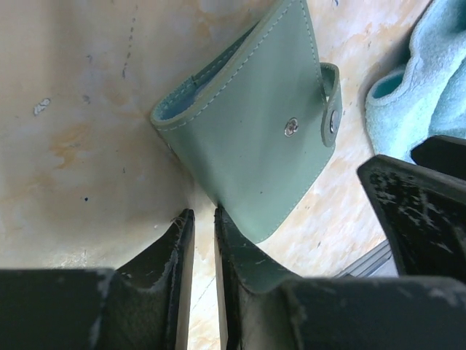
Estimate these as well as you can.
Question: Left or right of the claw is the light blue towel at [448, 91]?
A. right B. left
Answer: A. right

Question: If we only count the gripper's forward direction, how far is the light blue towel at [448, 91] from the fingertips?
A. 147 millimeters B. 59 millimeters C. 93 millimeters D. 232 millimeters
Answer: A. 147 millimeters

